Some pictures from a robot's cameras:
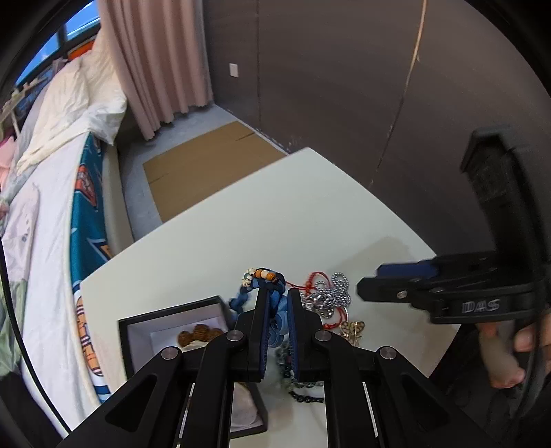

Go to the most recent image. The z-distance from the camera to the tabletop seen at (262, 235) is 25.6 cm.
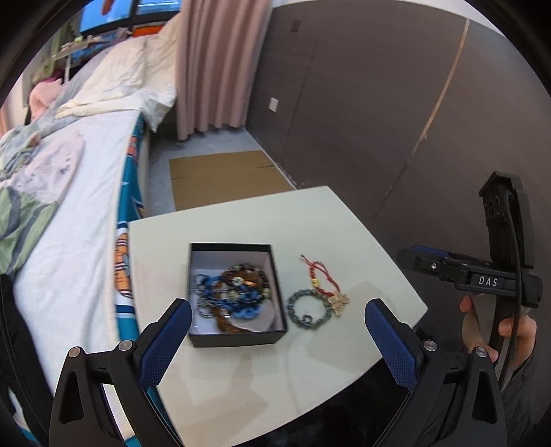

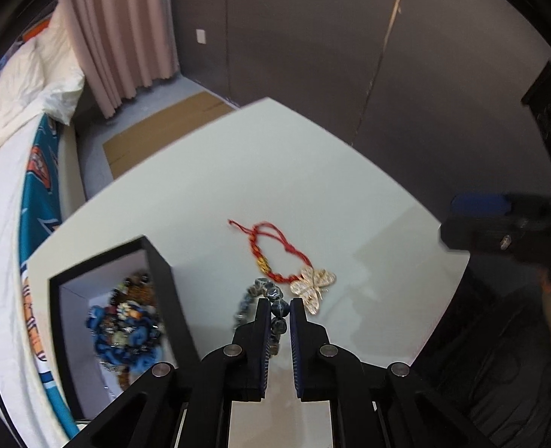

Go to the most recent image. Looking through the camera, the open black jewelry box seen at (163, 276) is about 15.4 cm away.
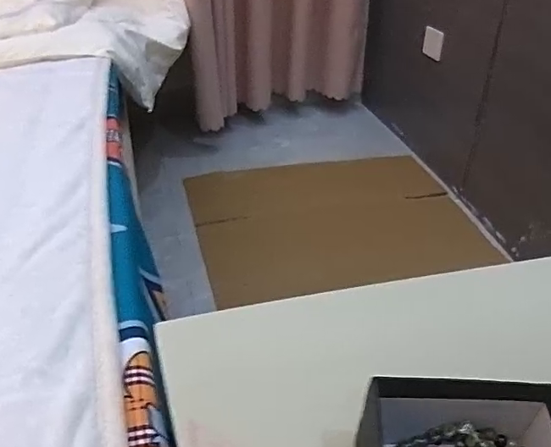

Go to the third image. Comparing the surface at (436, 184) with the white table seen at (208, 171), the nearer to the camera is the white table seen at (208, 171).
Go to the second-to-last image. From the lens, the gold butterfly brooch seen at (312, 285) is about 18.7 cm away.
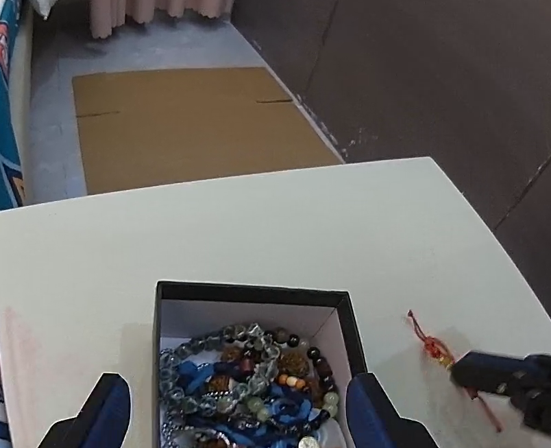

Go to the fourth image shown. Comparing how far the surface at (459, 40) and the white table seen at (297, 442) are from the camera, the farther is the surface at (459, 40).
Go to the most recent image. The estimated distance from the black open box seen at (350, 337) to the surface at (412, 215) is 20.2 cm.
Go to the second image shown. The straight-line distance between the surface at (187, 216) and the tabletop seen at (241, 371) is 26.3 cm.
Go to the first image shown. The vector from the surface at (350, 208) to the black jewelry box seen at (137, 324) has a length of 28.6 cm.
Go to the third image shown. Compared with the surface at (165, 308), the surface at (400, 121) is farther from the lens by 38.3 cm.
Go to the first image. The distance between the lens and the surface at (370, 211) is 27.3 cm.
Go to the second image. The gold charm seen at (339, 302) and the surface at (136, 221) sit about 36.3 cm from each other.
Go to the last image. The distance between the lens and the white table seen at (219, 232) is 30.8 cm.
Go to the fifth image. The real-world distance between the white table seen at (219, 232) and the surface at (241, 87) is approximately 112.9 cm.
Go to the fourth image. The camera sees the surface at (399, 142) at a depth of 165.7 cm.
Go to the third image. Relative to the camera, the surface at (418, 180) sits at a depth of 56.7 cm.
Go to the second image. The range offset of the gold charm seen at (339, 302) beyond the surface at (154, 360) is 23.6 cm.
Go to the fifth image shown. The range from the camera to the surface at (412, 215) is 38.3 cm.
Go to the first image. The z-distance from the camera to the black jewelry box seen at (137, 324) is 15.5 cm.
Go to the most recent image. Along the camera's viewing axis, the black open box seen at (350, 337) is 21.5 cm out.
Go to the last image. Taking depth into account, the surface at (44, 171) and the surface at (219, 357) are 86.5 cm apart.
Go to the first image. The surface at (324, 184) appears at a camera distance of 29.8 cm.
